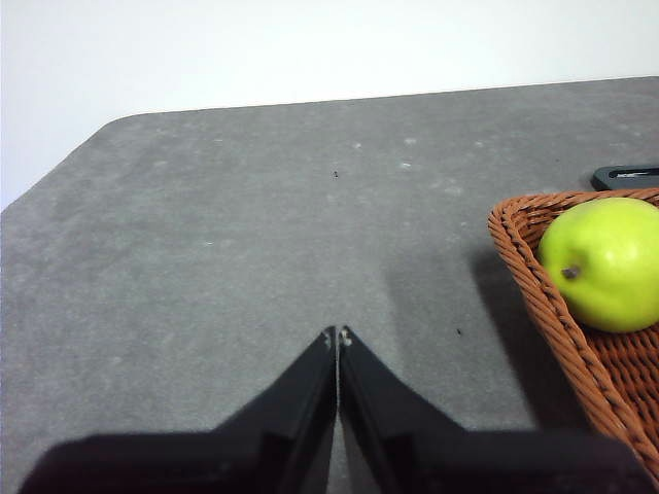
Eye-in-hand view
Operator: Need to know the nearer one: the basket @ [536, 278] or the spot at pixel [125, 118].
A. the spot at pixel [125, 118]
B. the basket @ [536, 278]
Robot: B
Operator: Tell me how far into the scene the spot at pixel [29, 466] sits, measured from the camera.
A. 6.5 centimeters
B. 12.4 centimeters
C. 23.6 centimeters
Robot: C
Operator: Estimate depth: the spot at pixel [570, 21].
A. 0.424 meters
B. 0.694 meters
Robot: B
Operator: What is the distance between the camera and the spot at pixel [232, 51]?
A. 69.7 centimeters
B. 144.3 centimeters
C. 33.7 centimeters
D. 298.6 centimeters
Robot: A
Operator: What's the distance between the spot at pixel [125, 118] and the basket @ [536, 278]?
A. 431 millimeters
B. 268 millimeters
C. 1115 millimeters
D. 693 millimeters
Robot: D
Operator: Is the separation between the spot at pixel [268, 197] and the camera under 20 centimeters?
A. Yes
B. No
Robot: B
